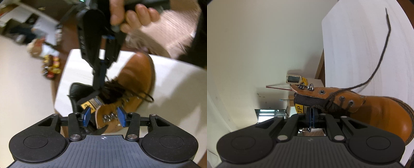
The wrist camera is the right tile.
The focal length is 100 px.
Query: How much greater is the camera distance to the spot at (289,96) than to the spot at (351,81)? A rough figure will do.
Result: 1.8 meters.
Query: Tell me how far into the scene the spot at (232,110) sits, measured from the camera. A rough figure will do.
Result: 1.9 meters.
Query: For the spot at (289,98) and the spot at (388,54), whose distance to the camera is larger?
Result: The spot at (289,98).
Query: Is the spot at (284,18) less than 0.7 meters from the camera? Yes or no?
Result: No.
